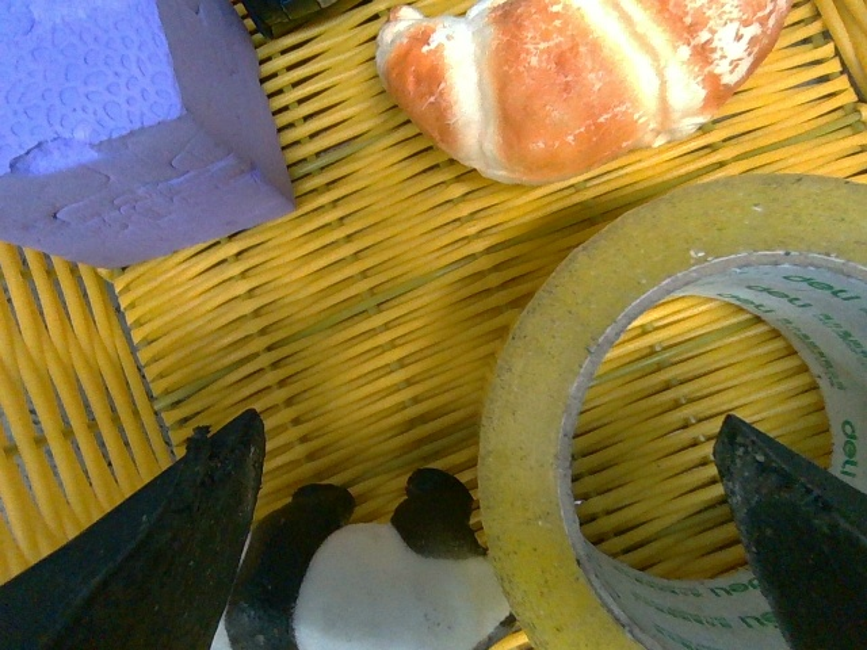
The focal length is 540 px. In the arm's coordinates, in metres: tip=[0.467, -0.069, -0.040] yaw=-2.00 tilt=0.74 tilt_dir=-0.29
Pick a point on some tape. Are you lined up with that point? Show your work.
Tape: at (768, 244)
Spot straight below the gripper: (487, 431)
Gap right in the picture ≈ 0.051 m
Gap up in the picture ≈ 0.034 m
Picture right, in the arm's axes = (cos(yaw), sin(yaw)) = (cos(-2.00), sin(-2.00)) = (-0.416, -0.909)
Picture up, in the arm's axes = (-sin(yaw), cos(yaw)) = (0.909, -0.416)
Move = gap right * picture right + gap up * picture up = 0.051 * (-0.416, -0.909) + 0.034 * (0.909, -0.416) = (0.010, -0.061) m
Target = tip + move = (0.467, -0.069) + (0.010, -0.061) = (0.477, -0.130) m
Distance to move = sqrt(0.010^2 + (-0.061)^2) = 0.062 m
Lined up (within 0.02 m)? 0.062 >= 0.02, so no
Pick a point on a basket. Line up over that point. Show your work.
Basket: at (354, 318)
Spot straight below the gripper: (487, 431)
Gap right in the picture ≈ -0.038 m
Gap up in the picture ≈ 0.033 m
Picture right, in the arm's axes = (cos(yaw), sin(yaw)) = (cos(-2.00), sin(-2.00)) = (-0.416, -0.909)
Picture up, in the arm's axes = (-sin(yaw), cos(yaw)) = (0.909, -0.416)
Move = gap right * picture right + gap up * picture up = -0.038 * (-0.416, -0.909) + 0.033 * (0.909, -0.416) = (0.046, 0.021) m
Target = tip + move = (0.467, -0.069) + (0.046, 0.021) = (0.513, -0.048) m
Distance to move = sqrt(0.046^2 + 0.021^2) = 0.051 m
Lined up to begin with (within 0.02 m)? 0.051 >= 0.02, so no
